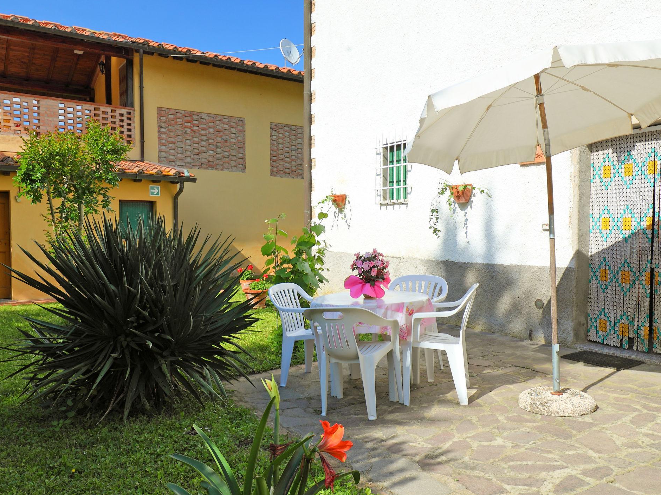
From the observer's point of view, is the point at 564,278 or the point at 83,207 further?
the point at 83,207

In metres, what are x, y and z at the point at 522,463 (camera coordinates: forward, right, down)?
(3.10, 1.13, 1.27)

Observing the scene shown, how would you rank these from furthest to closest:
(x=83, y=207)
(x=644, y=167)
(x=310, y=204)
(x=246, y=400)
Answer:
(x=310, y=204)
(x=83, y=207)
(x=644, y=167)
(x=246, y=400)

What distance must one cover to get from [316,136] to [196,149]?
4.54 metres

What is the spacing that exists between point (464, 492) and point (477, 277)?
189 inches

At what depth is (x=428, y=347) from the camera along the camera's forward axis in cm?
441

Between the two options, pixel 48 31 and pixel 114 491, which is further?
pixel 48 31

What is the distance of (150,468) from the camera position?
10.3ft

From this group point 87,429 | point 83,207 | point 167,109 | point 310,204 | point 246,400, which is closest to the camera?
point 87,429

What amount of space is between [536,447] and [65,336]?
330 cm

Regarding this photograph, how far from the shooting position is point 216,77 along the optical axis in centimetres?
1442

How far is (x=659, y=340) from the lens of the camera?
5.45m

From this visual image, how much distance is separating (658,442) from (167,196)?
11470 millimetres

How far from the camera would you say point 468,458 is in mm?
3210

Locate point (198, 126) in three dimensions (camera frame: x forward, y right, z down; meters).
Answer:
(14.10, -3.44, -3.16)

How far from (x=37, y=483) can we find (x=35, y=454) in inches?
18.4

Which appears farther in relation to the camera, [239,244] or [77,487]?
[239,244]

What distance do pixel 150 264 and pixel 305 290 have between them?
2723mm

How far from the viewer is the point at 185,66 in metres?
14.0

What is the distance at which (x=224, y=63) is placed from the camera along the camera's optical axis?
13.9m

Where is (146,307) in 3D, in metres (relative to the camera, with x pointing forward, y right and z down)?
(3.92, -1.34, 0.43)

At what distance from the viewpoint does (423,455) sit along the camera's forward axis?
129 inches

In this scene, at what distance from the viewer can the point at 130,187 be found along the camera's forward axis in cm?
1220
